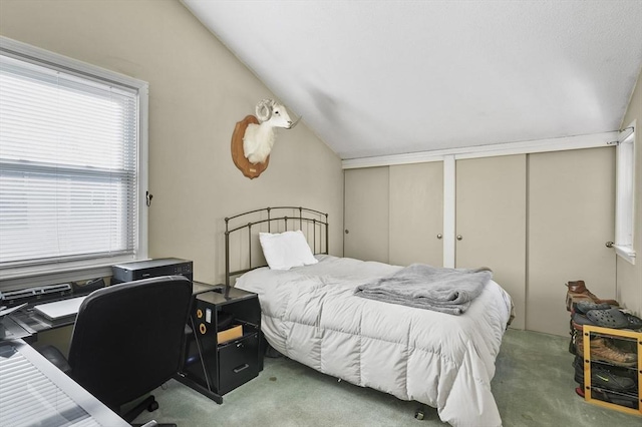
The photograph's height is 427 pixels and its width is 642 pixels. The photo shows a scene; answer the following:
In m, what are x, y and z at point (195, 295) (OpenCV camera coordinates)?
(-0.87, 0.56, 2.31)

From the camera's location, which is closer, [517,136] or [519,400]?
[519,400]

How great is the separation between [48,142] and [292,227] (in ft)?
7.95

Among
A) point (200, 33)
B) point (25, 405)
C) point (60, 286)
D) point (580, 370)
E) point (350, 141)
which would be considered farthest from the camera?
point (350, 141)

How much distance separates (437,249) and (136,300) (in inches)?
137

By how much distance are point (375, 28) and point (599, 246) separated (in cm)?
293

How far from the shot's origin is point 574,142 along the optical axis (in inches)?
130

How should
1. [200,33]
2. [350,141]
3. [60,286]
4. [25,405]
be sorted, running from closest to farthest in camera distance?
1. [25,405]
2. [60,286]
3. [200,33]
4. [350,141]

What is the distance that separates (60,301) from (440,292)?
2.28 metres

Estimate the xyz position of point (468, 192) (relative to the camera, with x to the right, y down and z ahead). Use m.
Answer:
(1.72, -0.24, 3.90)

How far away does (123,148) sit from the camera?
2426 mm

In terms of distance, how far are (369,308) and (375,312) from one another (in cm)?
6

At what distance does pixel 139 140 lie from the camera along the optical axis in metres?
2.47

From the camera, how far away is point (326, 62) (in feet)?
10.00

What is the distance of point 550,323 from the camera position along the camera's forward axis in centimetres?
346

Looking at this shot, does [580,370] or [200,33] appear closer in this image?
[580,370]

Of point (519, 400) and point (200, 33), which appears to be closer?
point (519, 400)

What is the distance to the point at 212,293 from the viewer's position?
2510 mm

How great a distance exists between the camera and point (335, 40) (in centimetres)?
277

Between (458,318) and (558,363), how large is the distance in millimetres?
1558

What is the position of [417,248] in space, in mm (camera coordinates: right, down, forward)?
(1230, 440, 4266)

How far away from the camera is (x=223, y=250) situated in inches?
124

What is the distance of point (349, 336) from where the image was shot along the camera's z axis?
2.22m
